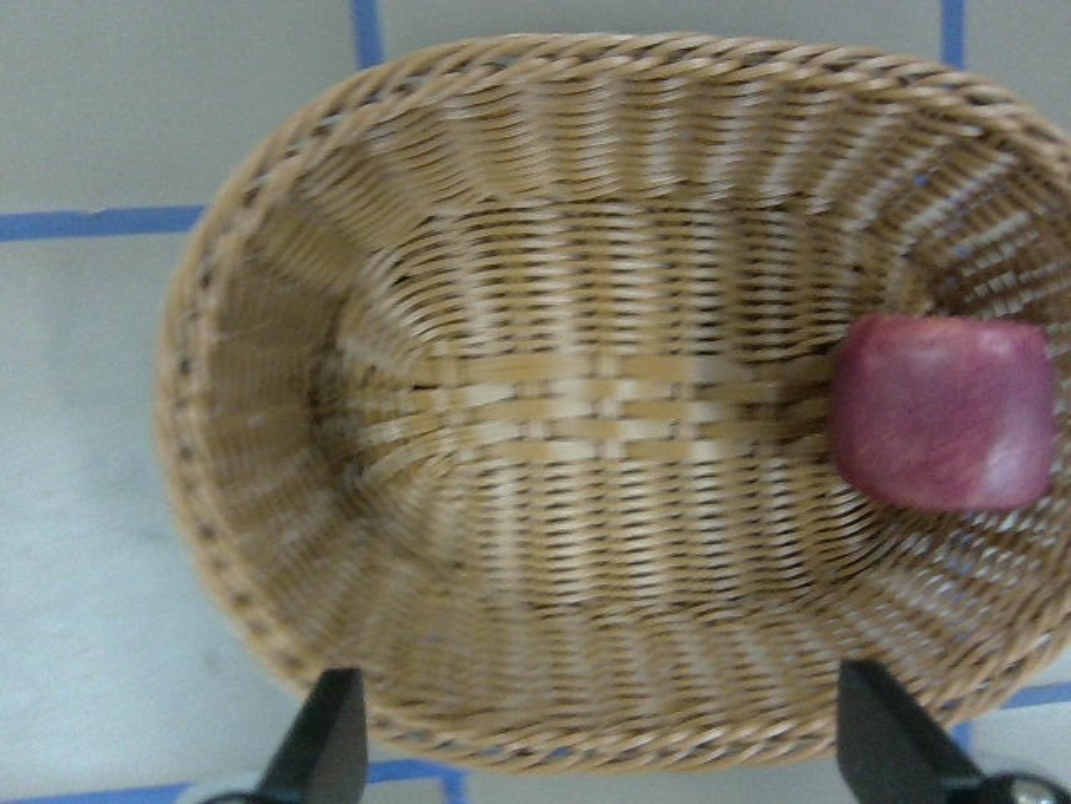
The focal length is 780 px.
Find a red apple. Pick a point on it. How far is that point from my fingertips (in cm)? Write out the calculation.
Where the fingertips would meet: pixel (596, 682), depth ≈ 16.0 cm
Red apple: pixel (942, 419), depth ≈ 26.1 cm
Ahead = object depth - fingertip depth = 26.1 - 16.0 = 10.1 cm
Right of the fingertips ≈ 12.4 cm
Down from the fingertips ≈ -5.2 cm
Straight-line distance = √(ahead² + right² + down²) = √(10.1² + 12.4² + (-5.2)²) = 16.8 cm
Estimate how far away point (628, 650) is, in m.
0.30
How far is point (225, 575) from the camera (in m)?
0.24
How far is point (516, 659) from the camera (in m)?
0.29
